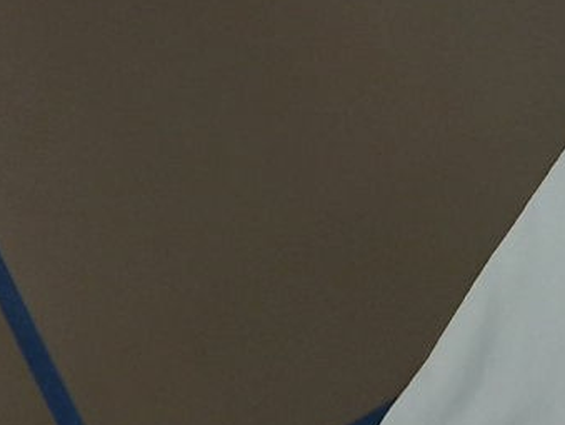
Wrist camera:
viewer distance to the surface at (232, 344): 0.323 meters
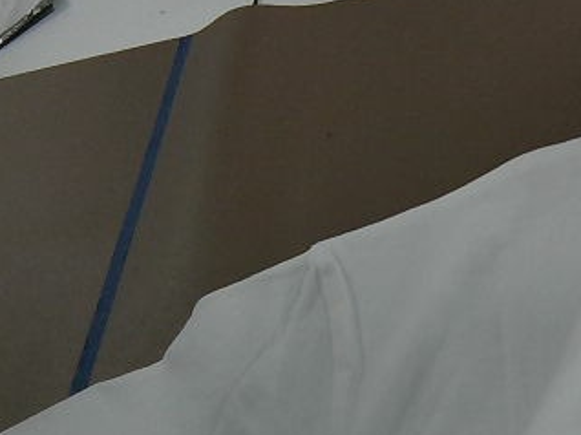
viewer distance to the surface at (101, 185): 0.535 meters
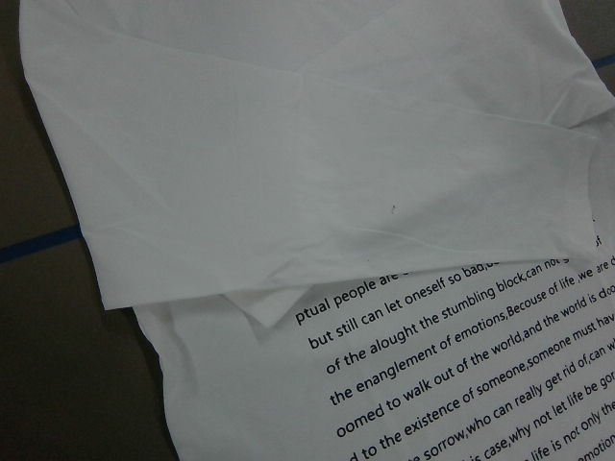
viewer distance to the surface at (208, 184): 0.341 meters
